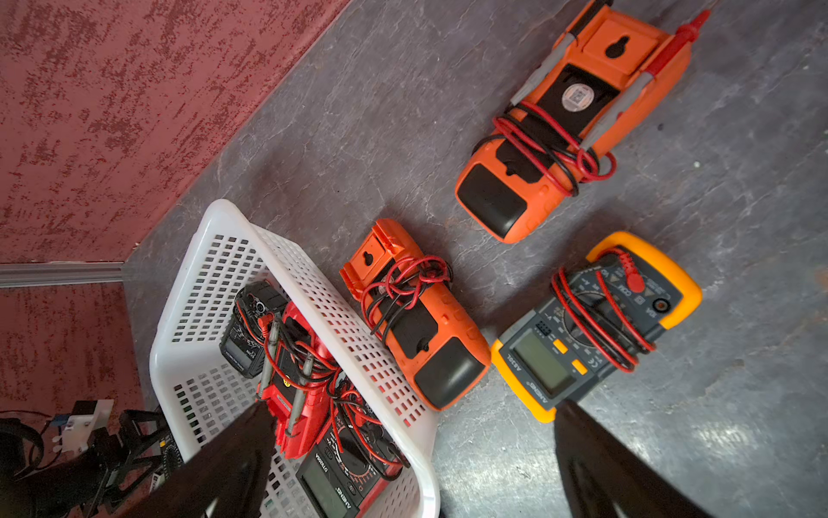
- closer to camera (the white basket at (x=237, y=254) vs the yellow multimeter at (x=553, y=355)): yellow multimeter
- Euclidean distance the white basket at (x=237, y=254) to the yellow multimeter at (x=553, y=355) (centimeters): 36.4
